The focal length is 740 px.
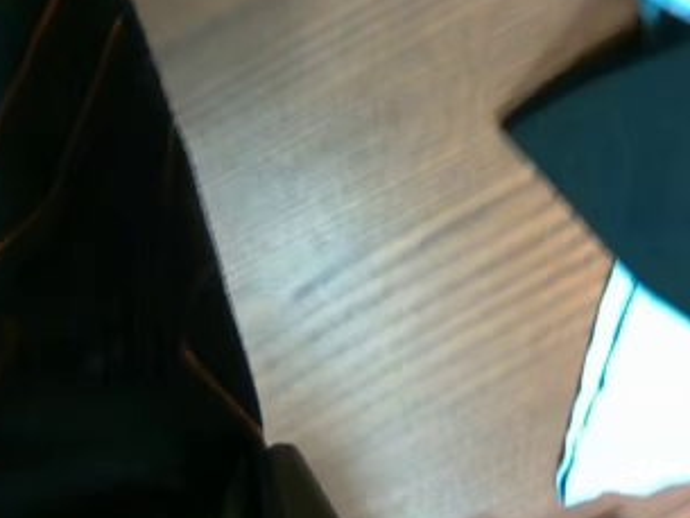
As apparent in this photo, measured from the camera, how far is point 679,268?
289 mm

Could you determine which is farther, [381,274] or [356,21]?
[381,274]

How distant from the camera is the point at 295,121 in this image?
0.223m

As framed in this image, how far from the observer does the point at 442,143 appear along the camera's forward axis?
24.1 centimetres

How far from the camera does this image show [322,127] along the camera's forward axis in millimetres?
226

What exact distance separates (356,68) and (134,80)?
0.221 ft

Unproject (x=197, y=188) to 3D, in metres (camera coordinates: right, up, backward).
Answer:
(-0.046, 0.022, -0.223)

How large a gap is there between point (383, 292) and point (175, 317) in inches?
3.41

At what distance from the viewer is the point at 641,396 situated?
32.9cm

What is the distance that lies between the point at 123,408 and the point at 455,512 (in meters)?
0.184

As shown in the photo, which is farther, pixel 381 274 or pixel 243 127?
pixel 381 274

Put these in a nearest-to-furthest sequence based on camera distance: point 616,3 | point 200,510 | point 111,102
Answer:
point 200,510
point 111,102
point 616,3

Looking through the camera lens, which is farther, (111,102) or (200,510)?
(111,102)

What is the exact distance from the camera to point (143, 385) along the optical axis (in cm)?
20.6

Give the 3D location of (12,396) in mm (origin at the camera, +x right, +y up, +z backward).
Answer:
(-95, -40, -203)

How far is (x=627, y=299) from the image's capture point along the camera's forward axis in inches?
11.78

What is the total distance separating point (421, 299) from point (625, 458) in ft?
0.466

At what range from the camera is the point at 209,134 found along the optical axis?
0.217 meters

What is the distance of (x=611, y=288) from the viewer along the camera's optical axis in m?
0.295

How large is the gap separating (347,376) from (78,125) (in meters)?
0.141

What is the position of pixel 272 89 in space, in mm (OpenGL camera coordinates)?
(-22, 51, -216)

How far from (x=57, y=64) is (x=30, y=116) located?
0.016 m

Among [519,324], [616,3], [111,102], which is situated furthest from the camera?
[519,324]
